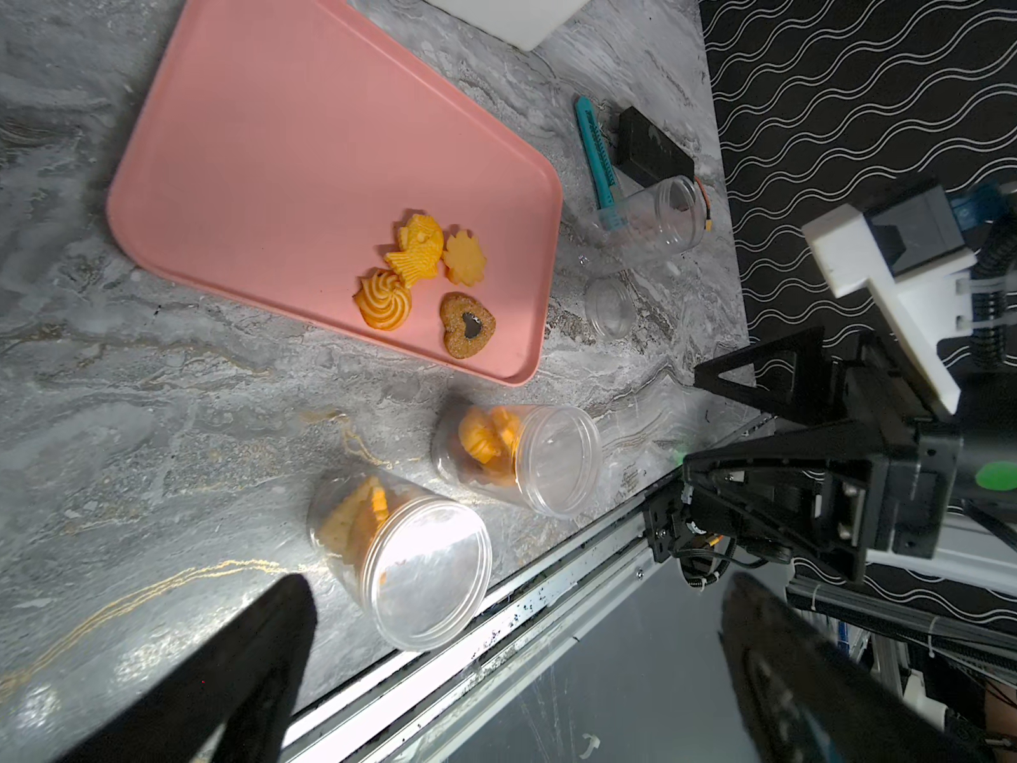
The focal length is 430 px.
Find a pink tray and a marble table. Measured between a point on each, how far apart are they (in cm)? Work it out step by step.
Pink tray: at (289, 145), depth: about 28.3 cm
Marble table: at (86, 430), depth: about 21.6 cm
Difference in the image plane: about 17.9 cm
Depth difference = 28.3 - 21.6 = 6.7 cm
Total distance = sqrt(difference in the image plane^2 + depth difference^2) = sqrt(17.9^2 + 6.7^2) = 19.1 cm
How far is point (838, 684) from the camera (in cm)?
6.4
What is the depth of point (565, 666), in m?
0.40
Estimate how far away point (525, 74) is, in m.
0.44
